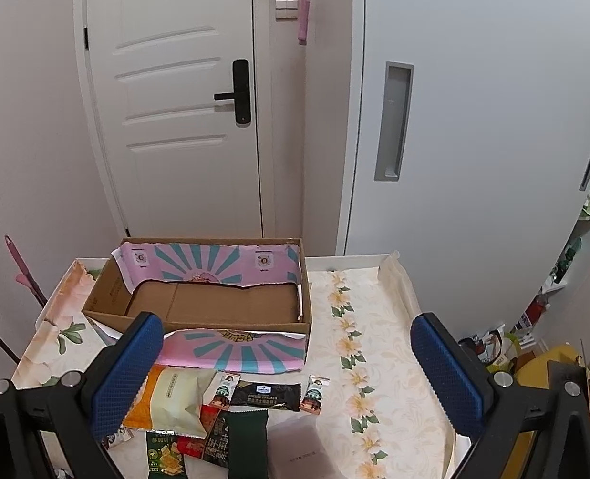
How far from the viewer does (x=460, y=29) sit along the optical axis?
313 millimetres

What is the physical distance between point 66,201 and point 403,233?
125.0 cm

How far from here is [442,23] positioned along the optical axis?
309 millimetres

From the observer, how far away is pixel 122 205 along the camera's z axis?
51.51 inches

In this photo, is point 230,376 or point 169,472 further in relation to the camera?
point 230,376

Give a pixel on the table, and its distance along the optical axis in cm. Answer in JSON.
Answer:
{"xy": [386, 336], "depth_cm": 42.4}

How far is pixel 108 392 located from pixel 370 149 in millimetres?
451

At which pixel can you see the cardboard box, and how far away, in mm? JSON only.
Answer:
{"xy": [209, 302], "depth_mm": 469}

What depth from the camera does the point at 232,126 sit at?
1.136 meters

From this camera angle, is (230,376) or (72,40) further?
(72,40)

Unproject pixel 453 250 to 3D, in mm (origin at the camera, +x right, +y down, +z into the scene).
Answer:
(355, 26, 587)

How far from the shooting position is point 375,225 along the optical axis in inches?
20.68

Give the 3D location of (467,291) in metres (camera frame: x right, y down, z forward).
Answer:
(0.468, 0.143, 0.688)

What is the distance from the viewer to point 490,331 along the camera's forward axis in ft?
2.838

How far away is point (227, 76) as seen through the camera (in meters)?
1.008

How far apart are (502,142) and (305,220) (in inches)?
35.89

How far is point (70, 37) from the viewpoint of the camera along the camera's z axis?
73.7 cm

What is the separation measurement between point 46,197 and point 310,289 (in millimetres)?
1062

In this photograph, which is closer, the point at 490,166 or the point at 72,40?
the point at 490,166
